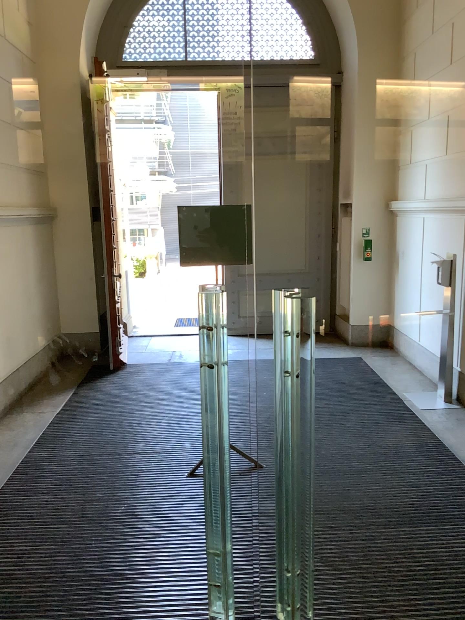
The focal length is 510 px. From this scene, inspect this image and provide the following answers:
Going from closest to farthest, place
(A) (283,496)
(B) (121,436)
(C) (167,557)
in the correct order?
(C) (167,557)
(A) (283,496)
(B) (121,436)

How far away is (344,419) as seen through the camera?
169 inches

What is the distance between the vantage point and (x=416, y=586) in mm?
2445

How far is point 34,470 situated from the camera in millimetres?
3570

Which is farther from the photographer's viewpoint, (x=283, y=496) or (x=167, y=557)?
(x=283, y=496)

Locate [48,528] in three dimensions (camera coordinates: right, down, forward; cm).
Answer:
(-104, 128, 294)

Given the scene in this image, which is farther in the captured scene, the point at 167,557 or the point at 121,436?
the point at 121,436

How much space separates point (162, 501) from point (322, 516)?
97 cm

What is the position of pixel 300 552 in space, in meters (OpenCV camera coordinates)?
(0.36, 1.29, 2.66)

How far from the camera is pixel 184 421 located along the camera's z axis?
441 cm

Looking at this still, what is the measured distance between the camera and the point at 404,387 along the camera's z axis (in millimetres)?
4945

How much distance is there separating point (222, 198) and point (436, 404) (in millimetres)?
3586

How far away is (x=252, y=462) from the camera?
3564mm

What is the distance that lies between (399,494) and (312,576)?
0.96 metres

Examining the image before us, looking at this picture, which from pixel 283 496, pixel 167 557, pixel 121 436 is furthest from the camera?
pixel 121 436

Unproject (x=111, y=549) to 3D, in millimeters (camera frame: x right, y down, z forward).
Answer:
(-639, 1312, 2740)

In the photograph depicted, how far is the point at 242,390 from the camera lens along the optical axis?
4.99 metres

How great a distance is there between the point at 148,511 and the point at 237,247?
1.75 metres

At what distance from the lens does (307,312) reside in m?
1.45

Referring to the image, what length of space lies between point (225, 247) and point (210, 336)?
1948mm

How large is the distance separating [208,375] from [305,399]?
361mm

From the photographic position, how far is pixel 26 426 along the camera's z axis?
4.25 m
